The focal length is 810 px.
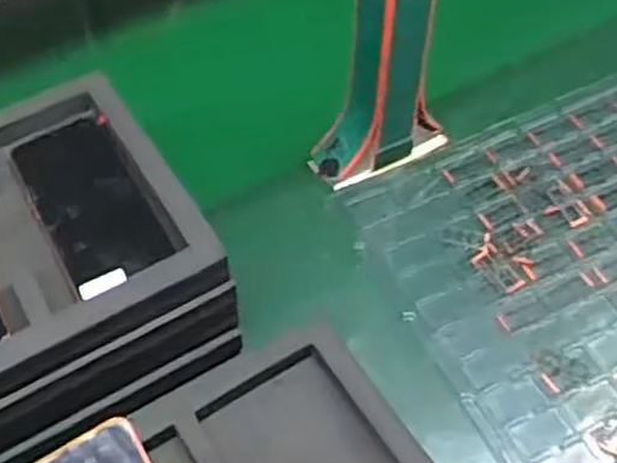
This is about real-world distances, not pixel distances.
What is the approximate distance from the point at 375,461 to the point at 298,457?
5.4cm

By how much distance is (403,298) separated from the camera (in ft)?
2.222

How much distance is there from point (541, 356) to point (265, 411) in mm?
210

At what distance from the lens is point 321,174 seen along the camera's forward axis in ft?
2.508

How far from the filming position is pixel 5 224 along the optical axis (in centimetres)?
57.7

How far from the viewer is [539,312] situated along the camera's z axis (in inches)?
26.19

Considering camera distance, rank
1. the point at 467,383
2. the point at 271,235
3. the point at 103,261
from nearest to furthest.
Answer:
the point at 103,261 < the point at 467,383 < the point at 271,235

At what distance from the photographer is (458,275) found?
27.14 inches

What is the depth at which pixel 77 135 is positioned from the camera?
622mm

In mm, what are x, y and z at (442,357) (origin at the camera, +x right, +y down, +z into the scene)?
(99, 94, 646)

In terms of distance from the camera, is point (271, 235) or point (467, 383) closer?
point (467, 383)

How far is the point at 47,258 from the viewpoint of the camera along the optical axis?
1.823 feet

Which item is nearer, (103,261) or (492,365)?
(103,261)

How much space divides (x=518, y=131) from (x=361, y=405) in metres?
0.322

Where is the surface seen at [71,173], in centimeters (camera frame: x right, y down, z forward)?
(-18.2, -4.5, 60.3)

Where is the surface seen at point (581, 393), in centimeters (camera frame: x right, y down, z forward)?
(19.4, 11.5, 62.9)

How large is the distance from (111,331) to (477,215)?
1.100ft

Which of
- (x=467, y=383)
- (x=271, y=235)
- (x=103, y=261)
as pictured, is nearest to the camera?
(x=103, y=261)

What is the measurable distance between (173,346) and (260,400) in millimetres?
75

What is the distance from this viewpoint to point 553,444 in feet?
1.998

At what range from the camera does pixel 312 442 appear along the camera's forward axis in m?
0.596

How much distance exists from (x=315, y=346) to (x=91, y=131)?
239 millimetres

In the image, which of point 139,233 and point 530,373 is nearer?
point 139,233
